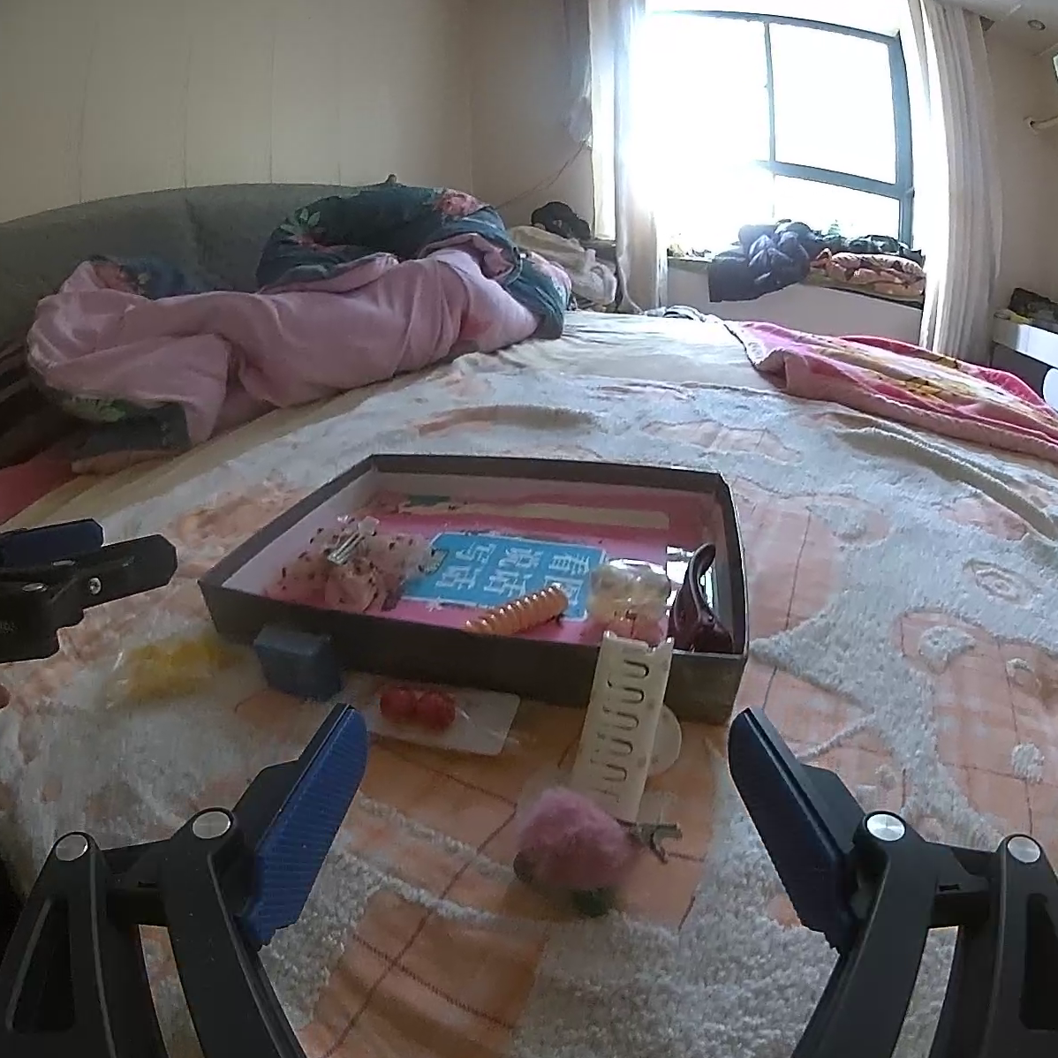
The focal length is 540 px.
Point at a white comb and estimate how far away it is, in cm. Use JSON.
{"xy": [629, 714], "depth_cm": 19.2}
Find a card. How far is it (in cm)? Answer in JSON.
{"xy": [421, 705], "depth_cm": 22.2}
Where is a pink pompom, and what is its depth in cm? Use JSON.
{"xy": [571, 837], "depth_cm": 15.2}
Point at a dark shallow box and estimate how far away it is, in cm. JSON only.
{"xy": [465, 669], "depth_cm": 24.6}
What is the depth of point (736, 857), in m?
0.168
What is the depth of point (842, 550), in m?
0.368
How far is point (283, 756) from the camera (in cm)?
21.5
